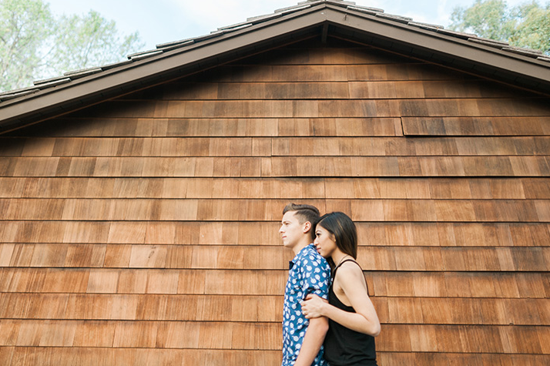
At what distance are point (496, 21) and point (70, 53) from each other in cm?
2430

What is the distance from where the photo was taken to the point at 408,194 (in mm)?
2957

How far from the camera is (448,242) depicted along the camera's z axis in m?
2.83

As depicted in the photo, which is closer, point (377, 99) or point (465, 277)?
point (465, 277)

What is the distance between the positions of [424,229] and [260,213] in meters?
1.37

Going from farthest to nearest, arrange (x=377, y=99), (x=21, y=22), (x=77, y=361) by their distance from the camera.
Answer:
(x=21, y=22), (x=377, y=99), (x=77, y=361)

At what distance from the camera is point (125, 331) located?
2757mm

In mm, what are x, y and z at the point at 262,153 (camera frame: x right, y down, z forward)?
(-113, -265, 3117)

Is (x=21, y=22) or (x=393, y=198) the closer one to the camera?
(x=393, y=198)

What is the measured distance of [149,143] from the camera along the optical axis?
3214 mm

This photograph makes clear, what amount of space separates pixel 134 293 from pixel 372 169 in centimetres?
224

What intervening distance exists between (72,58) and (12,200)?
16.5 metres

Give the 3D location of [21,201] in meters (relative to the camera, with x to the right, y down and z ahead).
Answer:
(-2.25, 0.16, 3.11)

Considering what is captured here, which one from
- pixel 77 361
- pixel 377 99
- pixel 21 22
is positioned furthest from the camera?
pixel 21 22

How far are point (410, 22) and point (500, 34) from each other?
865 inches

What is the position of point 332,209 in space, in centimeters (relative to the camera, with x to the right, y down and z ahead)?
(49, 23, 293)

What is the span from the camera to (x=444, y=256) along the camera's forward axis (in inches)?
110

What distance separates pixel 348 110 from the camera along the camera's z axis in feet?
10.5

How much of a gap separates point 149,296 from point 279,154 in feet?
5.23

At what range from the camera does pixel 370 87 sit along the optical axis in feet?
10.7

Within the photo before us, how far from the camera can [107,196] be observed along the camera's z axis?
3.09 m

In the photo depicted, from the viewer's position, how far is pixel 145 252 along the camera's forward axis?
293 cm

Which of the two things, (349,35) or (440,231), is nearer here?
(440,231)
